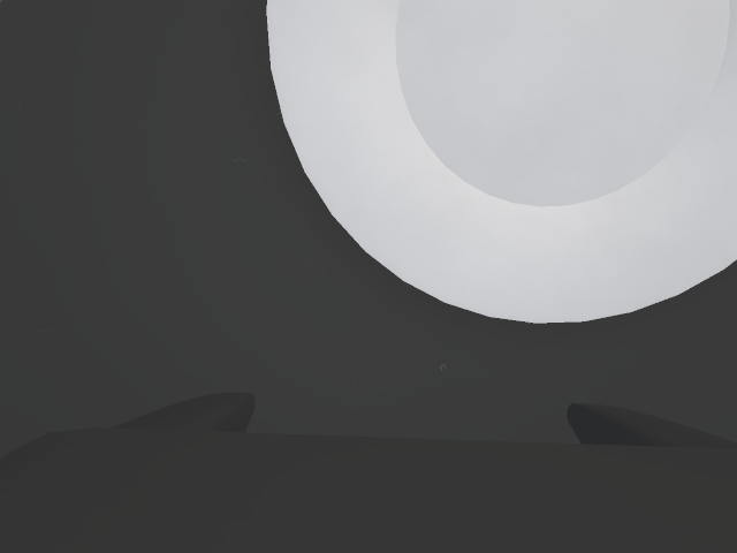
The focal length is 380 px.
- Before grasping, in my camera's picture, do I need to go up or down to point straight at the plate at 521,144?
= up
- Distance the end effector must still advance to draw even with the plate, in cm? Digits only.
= 9.0
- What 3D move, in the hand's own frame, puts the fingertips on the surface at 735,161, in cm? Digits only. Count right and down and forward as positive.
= (+14.9, -7.2, +8.4)
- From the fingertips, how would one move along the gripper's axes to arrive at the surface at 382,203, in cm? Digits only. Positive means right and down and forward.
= (-0.6, -5.4, +8.1)
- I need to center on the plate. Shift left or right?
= right
